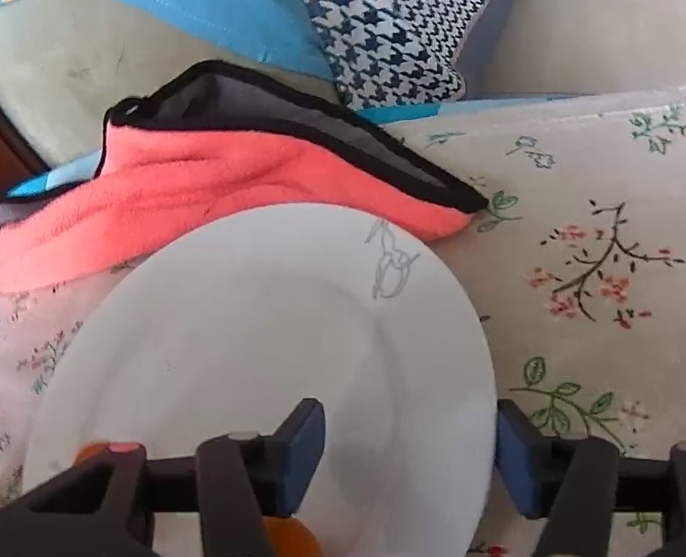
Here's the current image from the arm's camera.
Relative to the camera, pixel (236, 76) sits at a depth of 30.2 cm.
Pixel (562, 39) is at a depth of 82.3 cm.
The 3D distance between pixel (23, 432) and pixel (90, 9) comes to 25.6 cm.
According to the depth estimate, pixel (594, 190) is 20.3 cm from the camera.
